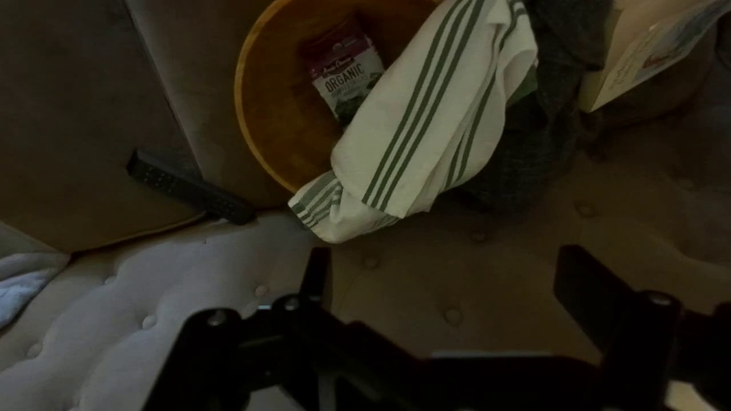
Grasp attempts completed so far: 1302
### Less than 100 cm between the lens and the surface at <23, 209>? Return a boolean.
true

### the depth at the remote at <188, 185> (cm)?
62.3 cm

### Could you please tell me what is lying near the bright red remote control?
The remote is actually black; a bowl is near it.

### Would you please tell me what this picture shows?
A dimly lit, tufted upholstered surface holds a wooden bowl with a small packet in it, a cloth, a remote control and a box, with dark gripper fingers in the foreground.

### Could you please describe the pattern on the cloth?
The cloth is off-white with dark green stripes.

### Check which of the surface at <437, 61> and the surface at <442, 350> is farther from the camera.
the surface at <442, 350>

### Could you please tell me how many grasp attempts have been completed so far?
1302 grasp attempts.

### At what distance from the camera does the snack bag at <346, 71> appear (cm)?
52.1 cm

